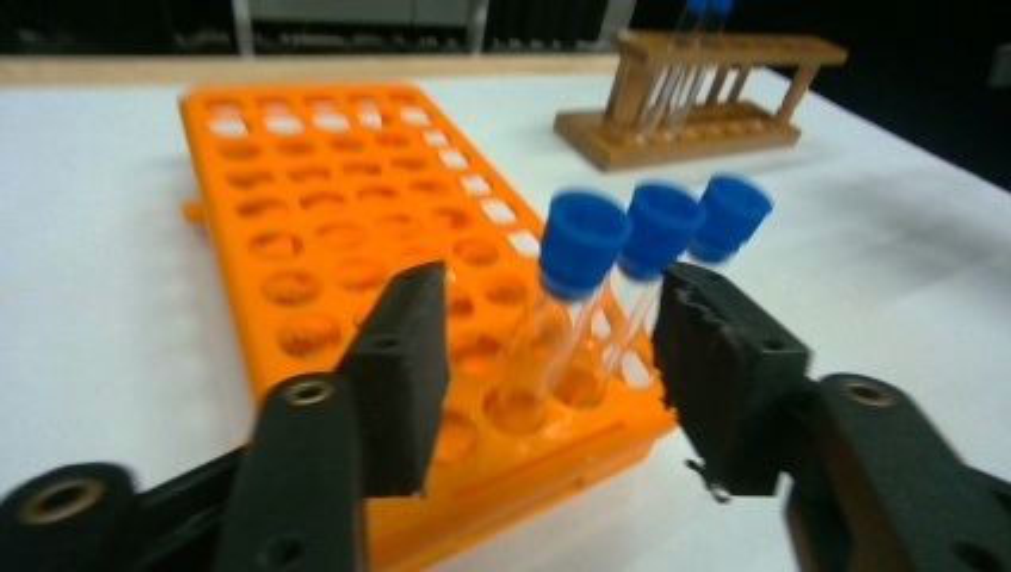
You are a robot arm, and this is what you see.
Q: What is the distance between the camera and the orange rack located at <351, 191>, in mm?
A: It's 212 millimetres away.
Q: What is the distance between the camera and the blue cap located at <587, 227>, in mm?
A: It's 104 millimetres away.
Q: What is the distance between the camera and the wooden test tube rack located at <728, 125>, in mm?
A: It's 449 millimetres away.
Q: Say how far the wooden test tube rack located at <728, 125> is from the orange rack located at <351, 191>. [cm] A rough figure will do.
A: I get 36 centimetres.
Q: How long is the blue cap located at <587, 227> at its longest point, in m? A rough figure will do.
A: 0.02 metres or so.
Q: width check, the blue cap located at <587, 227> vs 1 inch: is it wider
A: No
